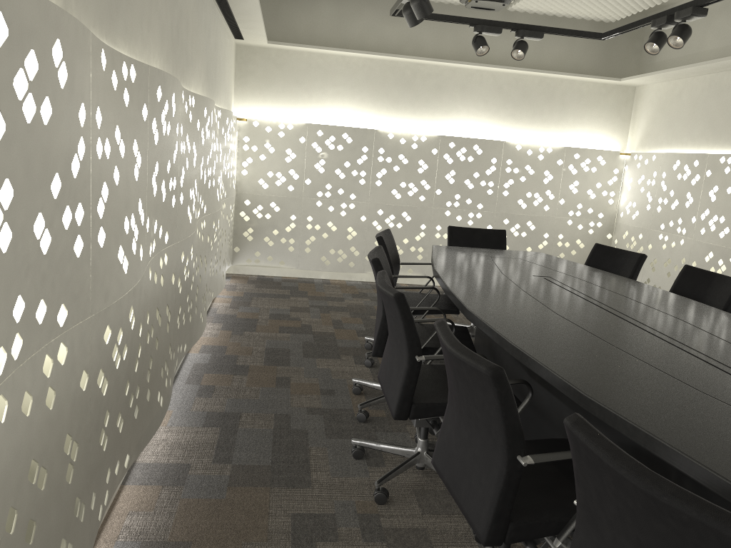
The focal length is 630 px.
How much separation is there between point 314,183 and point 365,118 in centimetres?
75

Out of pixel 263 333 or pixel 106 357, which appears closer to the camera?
pixel 106 357

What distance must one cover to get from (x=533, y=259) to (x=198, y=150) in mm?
2023

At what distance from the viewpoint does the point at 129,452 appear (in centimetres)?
208

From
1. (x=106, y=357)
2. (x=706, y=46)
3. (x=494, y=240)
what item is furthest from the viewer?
(x=706, y=46)

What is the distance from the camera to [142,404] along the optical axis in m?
2.18

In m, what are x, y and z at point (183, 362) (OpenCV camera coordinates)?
(-0.98, 0.48, 3.43)

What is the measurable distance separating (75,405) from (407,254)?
457 centimetres

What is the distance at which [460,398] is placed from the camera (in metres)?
1.64

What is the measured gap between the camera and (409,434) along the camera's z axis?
2.79 meters

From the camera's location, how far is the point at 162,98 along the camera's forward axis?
2.14 metres

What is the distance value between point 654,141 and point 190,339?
4.42 meters

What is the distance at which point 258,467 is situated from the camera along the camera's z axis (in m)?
2.39

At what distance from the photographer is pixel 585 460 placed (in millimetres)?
1139

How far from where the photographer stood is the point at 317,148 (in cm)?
572

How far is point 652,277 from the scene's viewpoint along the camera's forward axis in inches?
212

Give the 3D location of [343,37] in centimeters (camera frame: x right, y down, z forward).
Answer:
(-19, -208, 556)

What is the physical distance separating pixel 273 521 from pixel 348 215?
393 cm

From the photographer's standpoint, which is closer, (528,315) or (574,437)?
(574,437)

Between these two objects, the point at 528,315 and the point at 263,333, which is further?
the point at 263,333

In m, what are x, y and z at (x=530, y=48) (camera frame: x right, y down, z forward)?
(1.50, -2.05, 5.77)

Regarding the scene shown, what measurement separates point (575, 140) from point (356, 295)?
2593 mm

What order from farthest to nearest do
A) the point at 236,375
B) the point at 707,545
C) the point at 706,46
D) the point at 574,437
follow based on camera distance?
the point at 706,46 → the point at 236,375 → the point at 574,437 → the point at 707,545
